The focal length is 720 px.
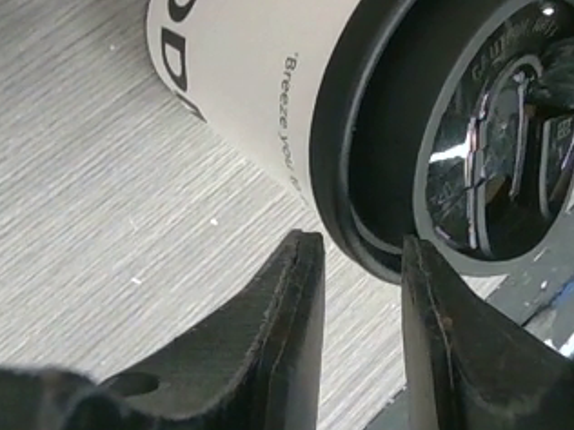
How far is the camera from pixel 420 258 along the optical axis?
122 mm

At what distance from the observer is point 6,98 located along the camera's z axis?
0.21m

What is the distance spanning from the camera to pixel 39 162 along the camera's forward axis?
0.23 meters

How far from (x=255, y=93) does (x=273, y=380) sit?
0.10 metres

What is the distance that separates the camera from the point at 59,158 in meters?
0.23

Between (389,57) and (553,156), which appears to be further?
(553,156)

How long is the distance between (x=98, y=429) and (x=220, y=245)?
0.24m

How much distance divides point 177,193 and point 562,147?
0.461 ft

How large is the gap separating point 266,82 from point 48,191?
0.10 m

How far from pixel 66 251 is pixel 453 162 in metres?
0.15

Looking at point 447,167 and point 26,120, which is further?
point 26,120

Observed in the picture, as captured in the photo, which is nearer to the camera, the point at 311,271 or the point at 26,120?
the point at 311,271

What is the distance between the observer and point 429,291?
0.10 m

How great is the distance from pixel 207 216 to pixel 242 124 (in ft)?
0.34

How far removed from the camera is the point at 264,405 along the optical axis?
0.07 meters

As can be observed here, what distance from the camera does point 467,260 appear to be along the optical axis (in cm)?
15.7

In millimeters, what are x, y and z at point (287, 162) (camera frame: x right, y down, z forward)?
(0, -12, 157)

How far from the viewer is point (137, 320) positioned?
0.27m

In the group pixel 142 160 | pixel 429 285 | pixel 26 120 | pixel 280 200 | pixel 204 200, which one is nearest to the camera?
pixel 429 285

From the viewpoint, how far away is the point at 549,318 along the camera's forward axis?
45.7cm

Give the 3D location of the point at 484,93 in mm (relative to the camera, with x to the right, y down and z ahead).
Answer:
(41, -25, 143)

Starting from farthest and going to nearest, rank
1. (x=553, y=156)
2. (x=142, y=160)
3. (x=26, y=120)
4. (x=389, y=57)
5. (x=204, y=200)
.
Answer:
(x=204, y=200)
(x=142, y=160)
(x=26, y=120)
(x=553, y=156)
(x=389, y=57)

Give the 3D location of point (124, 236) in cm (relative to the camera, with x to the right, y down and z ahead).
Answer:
(-5.5, 0.7, 25.6)
